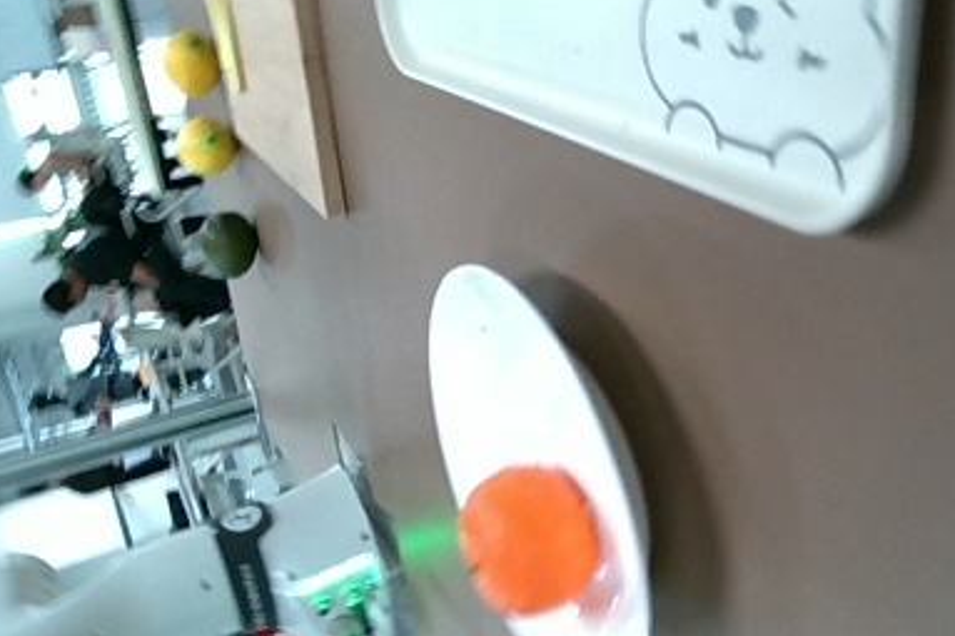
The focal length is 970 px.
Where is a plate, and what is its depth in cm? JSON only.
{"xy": [514, 400], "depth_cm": 51.0}
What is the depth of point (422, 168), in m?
0.570
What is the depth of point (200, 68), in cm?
103.8
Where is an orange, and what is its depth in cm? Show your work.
Location: (524, 530)
Endpoints: (507, 469), (553, 606)
Apparent size = sqrt((553 - 507)^2 + (606 - 469)^2) = 145 px
Actual size: about 6.7 cm
Distance = focal length * actual size / apparent size = 970 * 6.7 / 145 = 44.8 cm
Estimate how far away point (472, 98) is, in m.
0.472
